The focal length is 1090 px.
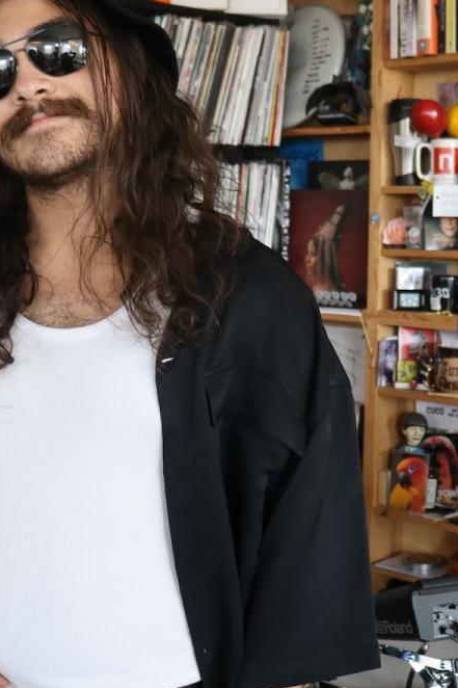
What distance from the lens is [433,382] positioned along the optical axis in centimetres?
314

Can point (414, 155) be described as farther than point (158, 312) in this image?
Yes

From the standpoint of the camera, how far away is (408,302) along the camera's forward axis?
3.15 meters

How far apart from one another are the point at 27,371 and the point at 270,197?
1.99 meters

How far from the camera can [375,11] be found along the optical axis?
10.2ft

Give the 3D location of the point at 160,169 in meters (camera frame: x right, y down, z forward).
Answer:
(-0.10, -0.25, 1.56)

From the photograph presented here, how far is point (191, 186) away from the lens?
5.25 ft

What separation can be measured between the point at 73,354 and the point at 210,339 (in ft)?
0.57

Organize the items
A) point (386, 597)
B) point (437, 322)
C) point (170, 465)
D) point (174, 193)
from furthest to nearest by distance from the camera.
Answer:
1. point (437, 322)
2. point (386, 597)
3. point (174, 193)
4. point (170, 465)

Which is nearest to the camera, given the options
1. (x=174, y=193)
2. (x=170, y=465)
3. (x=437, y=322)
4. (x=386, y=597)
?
(x=170, y=465)

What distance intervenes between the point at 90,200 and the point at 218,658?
63 cm

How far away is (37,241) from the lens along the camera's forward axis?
59.7 inches

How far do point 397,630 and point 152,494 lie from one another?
827mm

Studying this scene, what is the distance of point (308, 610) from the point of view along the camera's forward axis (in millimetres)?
1322

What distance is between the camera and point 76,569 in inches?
51.7

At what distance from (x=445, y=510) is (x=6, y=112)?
6.84ft

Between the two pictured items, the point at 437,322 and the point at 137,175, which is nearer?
the point at 137,175

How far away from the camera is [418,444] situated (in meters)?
3.21

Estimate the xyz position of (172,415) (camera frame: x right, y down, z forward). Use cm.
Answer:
(-7, 9, 132)

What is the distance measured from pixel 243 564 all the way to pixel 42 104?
25.1 inches

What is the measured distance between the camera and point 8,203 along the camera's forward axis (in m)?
1.65

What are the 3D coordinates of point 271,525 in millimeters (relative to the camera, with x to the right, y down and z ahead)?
(52, 223, 1344)

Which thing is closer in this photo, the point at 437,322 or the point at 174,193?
the point at 174,193
